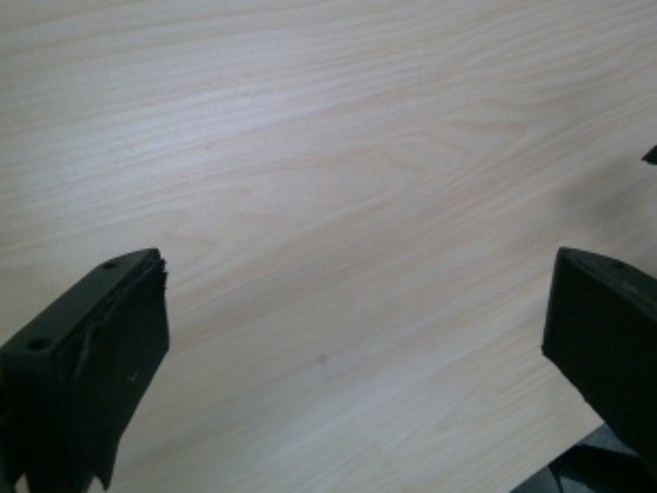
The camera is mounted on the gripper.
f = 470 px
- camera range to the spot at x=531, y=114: 0.340 m.
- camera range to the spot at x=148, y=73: 0.236 m.
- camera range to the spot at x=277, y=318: 0.266 m.
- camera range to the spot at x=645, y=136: 0.390 m.
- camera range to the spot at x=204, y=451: 0.251 m.
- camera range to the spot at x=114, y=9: 0.229 m.
